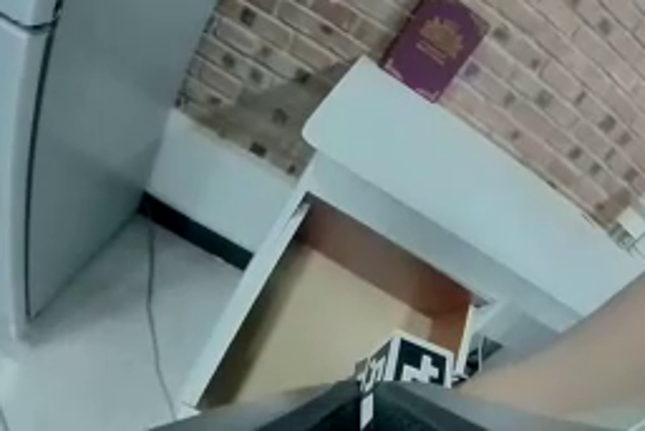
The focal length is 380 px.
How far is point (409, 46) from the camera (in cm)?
81.0
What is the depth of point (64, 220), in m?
0.617
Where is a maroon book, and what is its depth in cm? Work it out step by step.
Position in the image: (439, 41)
Edges: (405, 23), (465, 65)
Size in the image = sqrt((465 - 405)^2 + (65 - 23)^2) = 73 px
True size: about 16.3 cm
Depth = focal length * true size / size in the image = 380 * 16.3 / 73 = 84.8 cm
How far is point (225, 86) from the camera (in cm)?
92.4
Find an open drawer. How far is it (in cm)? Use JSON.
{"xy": [326, 326], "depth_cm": 52.3}
